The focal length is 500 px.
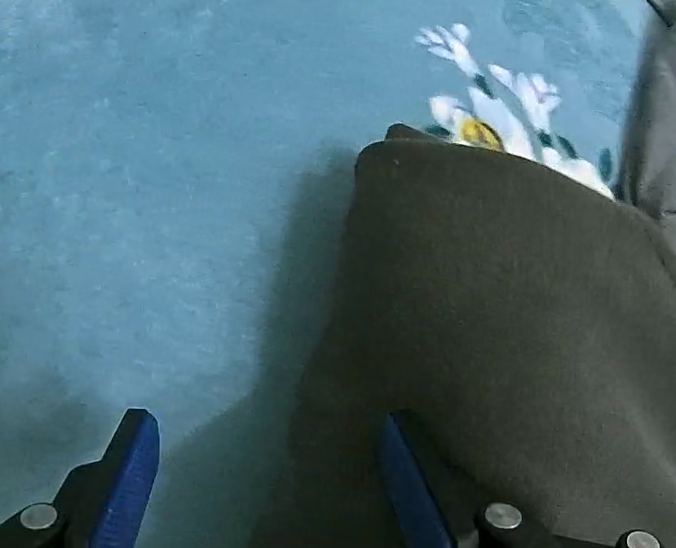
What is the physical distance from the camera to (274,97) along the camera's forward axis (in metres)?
0.178

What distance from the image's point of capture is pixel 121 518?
0.078 meters

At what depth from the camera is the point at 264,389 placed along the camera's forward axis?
0.163 meters

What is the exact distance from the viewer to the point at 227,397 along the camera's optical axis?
158 mm

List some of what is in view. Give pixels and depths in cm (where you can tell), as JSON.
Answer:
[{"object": "dark grey folded garment", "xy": [497, 368]}, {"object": "teal floral carpet", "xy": [105, 98], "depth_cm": 15.3}]

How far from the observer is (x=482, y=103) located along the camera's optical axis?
221 mm

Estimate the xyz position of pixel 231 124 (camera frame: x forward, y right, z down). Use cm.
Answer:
(17.0, -3.7, -5.4)

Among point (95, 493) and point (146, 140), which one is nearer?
point (95, 493)

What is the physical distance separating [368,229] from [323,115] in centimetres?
7.1

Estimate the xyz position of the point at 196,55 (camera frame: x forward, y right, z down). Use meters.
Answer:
(0.168, -0.050, -0.082)

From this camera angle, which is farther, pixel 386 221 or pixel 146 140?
pixel 146 140

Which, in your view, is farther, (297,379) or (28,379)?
(297,379)

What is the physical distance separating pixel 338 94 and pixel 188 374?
120 mm

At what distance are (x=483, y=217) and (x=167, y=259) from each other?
0.098 metres

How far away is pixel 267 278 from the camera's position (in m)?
0.168

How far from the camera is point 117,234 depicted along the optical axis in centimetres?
15.0

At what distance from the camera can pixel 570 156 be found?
241 millimetres
